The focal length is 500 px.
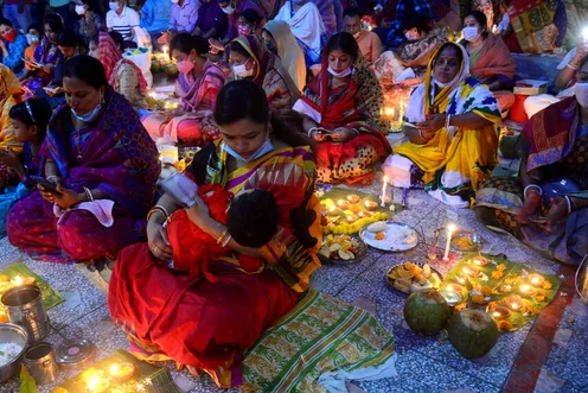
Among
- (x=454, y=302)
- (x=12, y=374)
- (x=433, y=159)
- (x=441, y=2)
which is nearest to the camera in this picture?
(x=12, y=374)

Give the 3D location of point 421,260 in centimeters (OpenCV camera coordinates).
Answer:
(92, 46, 373)

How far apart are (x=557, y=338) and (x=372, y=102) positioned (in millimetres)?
2859

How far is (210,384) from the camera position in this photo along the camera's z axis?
2.61 m

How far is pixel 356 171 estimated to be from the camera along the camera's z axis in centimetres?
496

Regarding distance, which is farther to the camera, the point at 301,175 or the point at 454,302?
the point at 454,302

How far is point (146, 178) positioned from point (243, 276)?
141 centimetres

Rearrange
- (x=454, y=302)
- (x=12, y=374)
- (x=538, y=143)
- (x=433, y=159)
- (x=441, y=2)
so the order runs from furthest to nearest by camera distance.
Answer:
(x=441, y=2) > (x=433, y=159) > (x=538, y=143) > (x=454, y=302) > (x=12, y=374)

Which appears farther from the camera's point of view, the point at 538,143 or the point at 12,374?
the point at 538,143

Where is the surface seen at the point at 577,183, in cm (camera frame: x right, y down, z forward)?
(207, -10, 379)

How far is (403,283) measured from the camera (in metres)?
3.34

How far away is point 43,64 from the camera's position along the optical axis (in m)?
7.28

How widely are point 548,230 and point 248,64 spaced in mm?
3125

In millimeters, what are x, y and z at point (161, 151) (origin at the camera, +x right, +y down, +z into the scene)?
(-1433, -488, 5396)

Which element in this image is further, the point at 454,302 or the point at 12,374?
the point at 454,302

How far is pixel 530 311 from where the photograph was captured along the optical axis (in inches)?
124

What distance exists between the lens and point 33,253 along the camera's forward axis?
149 inches

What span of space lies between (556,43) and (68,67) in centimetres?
771

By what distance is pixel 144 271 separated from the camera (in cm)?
277

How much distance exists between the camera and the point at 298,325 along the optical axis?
114 inches

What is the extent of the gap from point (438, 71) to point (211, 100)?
2625 millimetres

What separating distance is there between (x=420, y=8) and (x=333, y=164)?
212 inches

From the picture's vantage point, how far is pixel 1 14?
1134 centimetres
